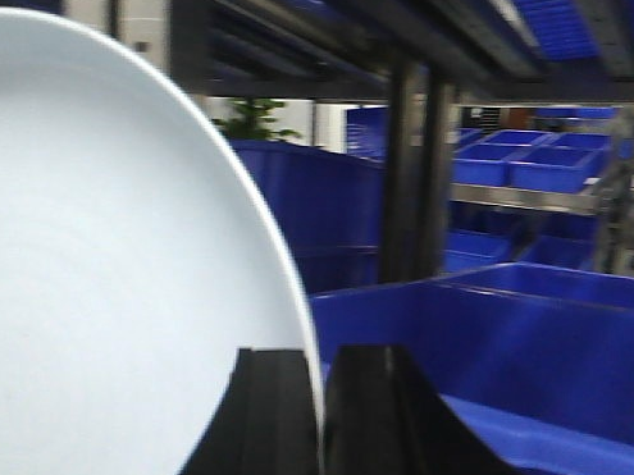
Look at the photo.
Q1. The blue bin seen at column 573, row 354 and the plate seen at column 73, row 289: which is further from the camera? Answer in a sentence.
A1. The blue bin is more distant.

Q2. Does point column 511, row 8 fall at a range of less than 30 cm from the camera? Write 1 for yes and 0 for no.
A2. 0

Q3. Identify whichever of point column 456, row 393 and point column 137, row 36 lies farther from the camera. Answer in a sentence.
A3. My answer is point column 456, row 393.

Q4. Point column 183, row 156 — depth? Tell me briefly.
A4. Roughly 15.4 cm from the viewpoint.

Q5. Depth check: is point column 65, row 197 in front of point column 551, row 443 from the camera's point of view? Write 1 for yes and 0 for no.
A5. 1

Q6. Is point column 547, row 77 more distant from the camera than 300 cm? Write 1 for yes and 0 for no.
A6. 0

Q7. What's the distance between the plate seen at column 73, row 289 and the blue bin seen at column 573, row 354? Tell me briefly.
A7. Just about 62.5 cm.

